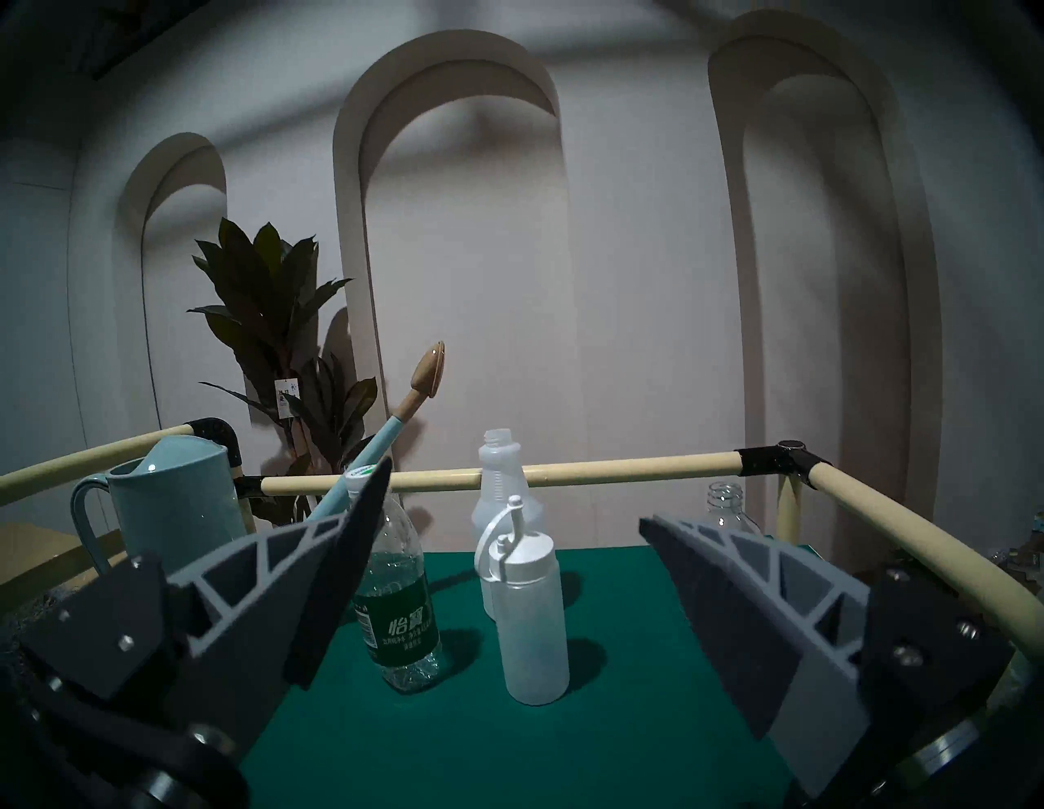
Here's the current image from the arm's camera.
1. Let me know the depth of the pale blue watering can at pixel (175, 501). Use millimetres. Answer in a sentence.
From the viewpoint of this photo, the pale blue watering can at pixel (175, 501) is 286 millimetres away.
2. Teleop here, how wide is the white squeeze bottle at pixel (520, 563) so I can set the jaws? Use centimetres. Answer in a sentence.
To grasp the white squeeze bottle at pixel (520, 563), the gripper must open about 4.9 centimetres.
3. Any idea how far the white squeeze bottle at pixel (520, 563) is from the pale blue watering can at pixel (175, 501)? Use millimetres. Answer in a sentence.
The vector from the white squeeze bottle at pixel (520, 563) to the pale blue watering can at pixel (175, 501) has a length of 284 millimetres.
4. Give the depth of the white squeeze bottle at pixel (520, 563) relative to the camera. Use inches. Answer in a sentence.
From where the picture was taken, the white squeeze bottle at pixel (520, 563) is about 10.4 inches away.
